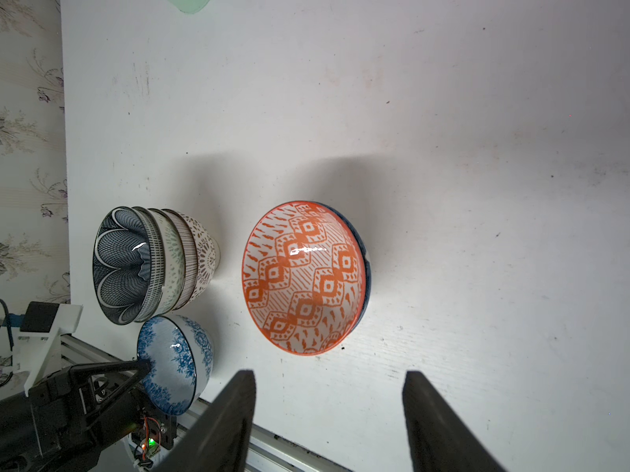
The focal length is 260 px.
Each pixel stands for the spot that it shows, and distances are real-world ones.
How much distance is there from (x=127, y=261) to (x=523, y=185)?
1.333 ft

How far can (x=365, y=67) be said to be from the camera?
252 millimetres

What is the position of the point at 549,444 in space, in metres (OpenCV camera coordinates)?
(0.179, 0.148, 0.197)

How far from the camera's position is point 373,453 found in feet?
0.87

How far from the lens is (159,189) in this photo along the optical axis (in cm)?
41.6

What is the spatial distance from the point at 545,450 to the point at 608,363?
0.258 feet

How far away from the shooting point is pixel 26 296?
0.57 meters

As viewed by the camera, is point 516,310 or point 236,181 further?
point 236,181

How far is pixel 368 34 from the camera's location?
25.0 centimetres

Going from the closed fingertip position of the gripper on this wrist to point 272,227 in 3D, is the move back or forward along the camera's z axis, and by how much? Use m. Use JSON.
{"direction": "forward", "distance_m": 0.146}

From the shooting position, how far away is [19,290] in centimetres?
55.7

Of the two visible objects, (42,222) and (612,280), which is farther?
(42,222)

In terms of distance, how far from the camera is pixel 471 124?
0.695 feet

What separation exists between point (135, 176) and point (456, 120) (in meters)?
0.48

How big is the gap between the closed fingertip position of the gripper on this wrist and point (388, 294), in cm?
16.9

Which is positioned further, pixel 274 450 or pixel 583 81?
pixel 274 450

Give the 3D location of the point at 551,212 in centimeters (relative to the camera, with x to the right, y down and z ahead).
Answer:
(17.5, -1.7, 19.0)

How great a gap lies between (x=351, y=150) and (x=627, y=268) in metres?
0.22

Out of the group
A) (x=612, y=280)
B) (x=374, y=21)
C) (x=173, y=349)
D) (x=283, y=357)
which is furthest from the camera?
(x=173, y=349)

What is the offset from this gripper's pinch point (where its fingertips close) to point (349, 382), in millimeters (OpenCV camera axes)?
(33, 92, 180)

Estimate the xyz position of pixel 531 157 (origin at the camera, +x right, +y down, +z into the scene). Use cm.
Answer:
(16.3, -5.5, 19.4)

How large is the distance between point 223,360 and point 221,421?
32.4cm

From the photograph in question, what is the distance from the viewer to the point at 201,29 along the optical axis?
1.176ft

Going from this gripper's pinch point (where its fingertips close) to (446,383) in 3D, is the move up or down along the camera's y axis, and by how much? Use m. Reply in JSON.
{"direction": "down", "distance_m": 0.071}

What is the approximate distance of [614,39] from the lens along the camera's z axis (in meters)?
0.17

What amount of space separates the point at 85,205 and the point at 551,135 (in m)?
0.72

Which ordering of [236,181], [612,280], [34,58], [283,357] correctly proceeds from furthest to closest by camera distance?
[34,58]
[236,181]
[283,357]
[612,280]
